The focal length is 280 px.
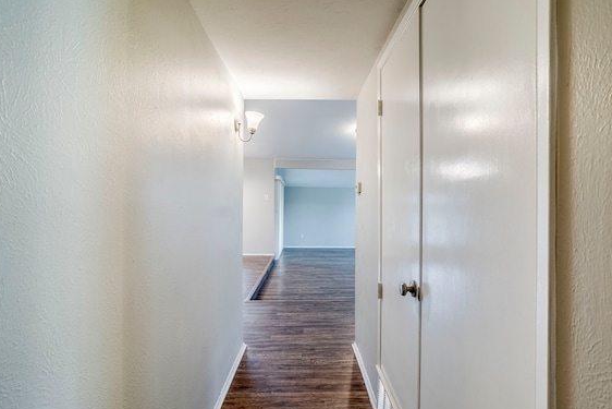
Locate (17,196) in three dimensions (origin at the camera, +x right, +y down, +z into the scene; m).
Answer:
(-0.50, -0.01, 0.51)

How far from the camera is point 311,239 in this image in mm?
9049

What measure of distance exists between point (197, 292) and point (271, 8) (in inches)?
52.3

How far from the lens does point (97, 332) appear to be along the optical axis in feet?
2.26

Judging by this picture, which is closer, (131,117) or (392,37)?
(131,117)

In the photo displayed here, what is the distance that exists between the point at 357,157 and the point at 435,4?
1.33m

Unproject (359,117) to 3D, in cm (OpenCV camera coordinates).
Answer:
(42, -67, 220)

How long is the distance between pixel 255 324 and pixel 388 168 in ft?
7.20

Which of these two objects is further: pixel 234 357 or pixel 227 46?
pixel 234 357

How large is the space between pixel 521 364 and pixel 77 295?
3.11ft

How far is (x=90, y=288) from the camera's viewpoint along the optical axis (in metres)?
0.67

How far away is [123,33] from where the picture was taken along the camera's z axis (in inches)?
31.7

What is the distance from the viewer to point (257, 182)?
645 centimetres

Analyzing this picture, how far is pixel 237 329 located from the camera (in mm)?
2200

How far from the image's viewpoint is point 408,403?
1.14 meters

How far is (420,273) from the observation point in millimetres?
1049

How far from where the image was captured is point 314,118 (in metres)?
3.54

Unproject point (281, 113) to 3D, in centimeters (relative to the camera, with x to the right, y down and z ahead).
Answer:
(-29, -109, 347)

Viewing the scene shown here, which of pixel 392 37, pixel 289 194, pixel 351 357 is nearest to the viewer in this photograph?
pixel 392 37

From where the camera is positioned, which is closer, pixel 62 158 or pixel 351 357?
pixel 62 158

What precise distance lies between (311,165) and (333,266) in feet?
7.32

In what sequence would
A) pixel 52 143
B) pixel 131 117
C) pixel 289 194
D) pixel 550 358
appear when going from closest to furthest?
pixel 550 358 < pixel 52 143 < pixel 131 117 < pixel 289 194

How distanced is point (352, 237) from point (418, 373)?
8.10m
